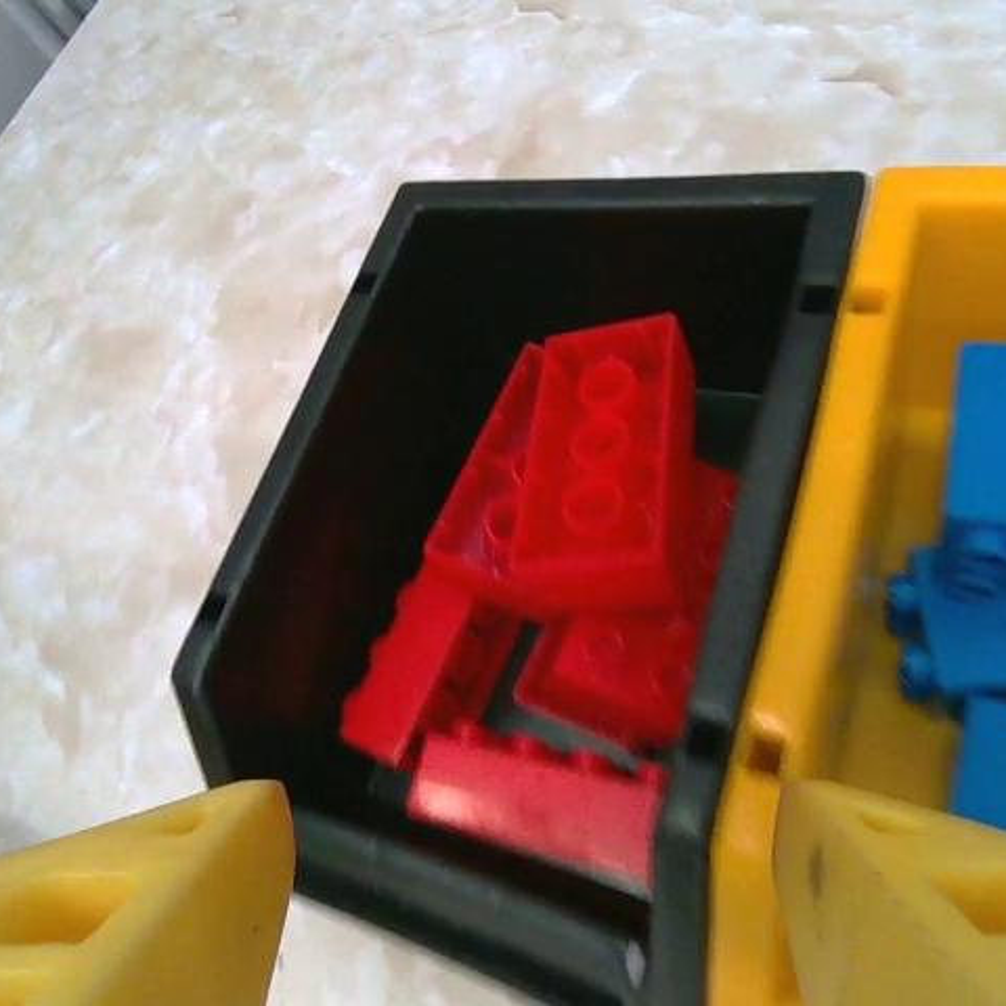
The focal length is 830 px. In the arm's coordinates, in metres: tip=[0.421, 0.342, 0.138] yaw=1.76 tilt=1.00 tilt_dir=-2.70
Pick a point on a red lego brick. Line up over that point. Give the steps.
Red lego brick: pixel (531, 797)
Spot straight below the gripper: (639, 864)
Gap right in the picture ≈ -0.034 m
Gap up in the picture ≈ 0.019 m
Picture right, in the arm's axes = (cos(yaw), sin(yaw)) = (cos(1.76), sin(1.76)) = (-0.188, 0.982)
Picture up, in the arm's axes = (-sin(yaw), cos(yaw)) = (-0.982, -0.188)
Move = gap right × picture right + gap up × picture up = -0.034 × (-0.188, 0.982) + 0.019 × (-0.982, -0.188) = (-0.012, -0.037) m
New position = tip + move = (0.421, 0.342) + (-0.012, -0.037) = (0.409, 0.305) m
Length of the move = √((-0.012)² + (-0.037)²) = 0.039 m
Already lined up (within 0.02 m)? 0.039 ≥ 0.02, so no
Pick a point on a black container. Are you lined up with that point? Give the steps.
Black container: pixel (478, 271)
Spot straight below the gripper: (639, 864)
Gap right in the picture ≈ -0.039 m
Gap up in the picture ≈ 0.157 m
Picture right, in the arm's axes = (cos(yaw), sin(yaw)) = (cos(1.76), sin(1.76)) = (-0.188, 0.982)
Picture up, in the arm's axes = (-sin(yaw), cos(yaw)) = (-0.982, -0.188)
Move = gap right × picture right + gap up × picture up = -0.039 × (-0.188, 0.982) + 0.157 × (-0.982, -0.188) = (-0.147, -0.068) m
New position = tip + move = (0.421, 0.342) + (-0.147, -0.068) = (0.274, 0.274) m
Length of the move = √((-0.147)² + (-0.068)²) = 0.162 m
Lined up (within 0.02 m)? 0.162 ≥ 0.02, so no
